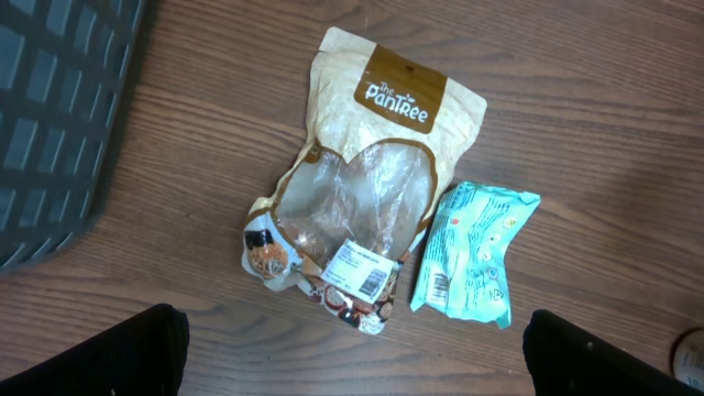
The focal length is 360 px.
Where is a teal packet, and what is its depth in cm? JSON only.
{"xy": [485, 212], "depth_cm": 28.6}
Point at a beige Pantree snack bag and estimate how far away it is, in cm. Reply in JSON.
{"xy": [333, 231], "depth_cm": 27.6}
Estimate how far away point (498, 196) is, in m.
0.285
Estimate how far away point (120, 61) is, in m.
0.246
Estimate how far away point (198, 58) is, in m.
0.303
